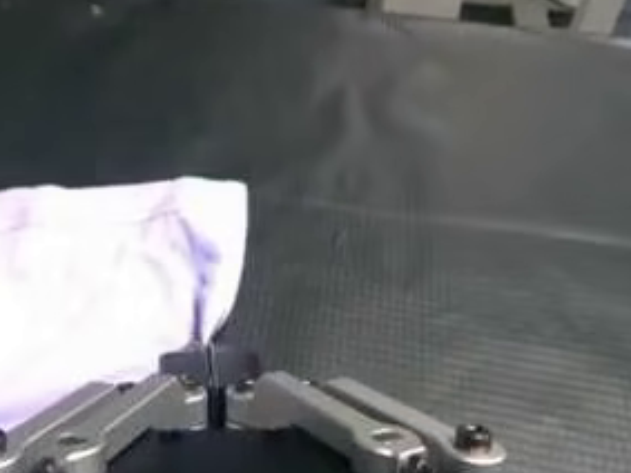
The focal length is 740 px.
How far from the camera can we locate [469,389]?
23.4 centimetres

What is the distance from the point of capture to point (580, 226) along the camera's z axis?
280 millimetres

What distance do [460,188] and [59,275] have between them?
151 mm

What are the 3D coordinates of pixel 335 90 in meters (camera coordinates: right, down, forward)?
(0.008, -0.063, 0.321)

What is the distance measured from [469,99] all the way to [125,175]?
148 millimetres

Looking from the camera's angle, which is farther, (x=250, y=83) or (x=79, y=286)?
(x=250, y=83)

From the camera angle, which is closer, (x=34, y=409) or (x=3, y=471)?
(x=3, y=471)

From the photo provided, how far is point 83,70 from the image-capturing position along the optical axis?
12.58 inches

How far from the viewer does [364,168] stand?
11.45 inches

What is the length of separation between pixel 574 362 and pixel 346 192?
0.306 ft

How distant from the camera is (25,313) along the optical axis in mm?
232

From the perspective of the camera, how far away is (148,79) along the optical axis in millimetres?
319

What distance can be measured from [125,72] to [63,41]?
42 mm

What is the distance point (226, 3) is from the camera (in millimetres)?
362

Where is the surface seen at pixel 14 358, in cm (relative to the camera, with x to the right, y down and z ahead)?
(-10.2, 4.2, 23.9)

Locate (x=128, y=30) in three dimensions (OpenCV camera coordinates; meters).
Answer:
(-0.091, -0.101, 0.343)

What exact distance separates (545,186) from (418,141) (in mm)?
49

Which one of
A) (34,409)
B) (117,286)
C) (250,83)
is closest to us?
(34,409)

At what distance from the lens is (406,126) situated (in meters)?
0.309

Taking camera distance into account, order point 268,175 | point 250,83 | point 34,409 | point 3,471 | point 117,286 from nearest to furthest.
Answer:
point 3,471, point 34,409, point 117,286, point 268,175, point 250,83

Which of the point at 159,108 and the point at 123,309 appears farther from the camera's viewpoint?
the point at 159,108

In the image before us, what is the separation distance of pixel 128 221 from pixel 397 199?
0.328ft

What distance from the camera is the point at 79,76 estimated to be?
0.317m
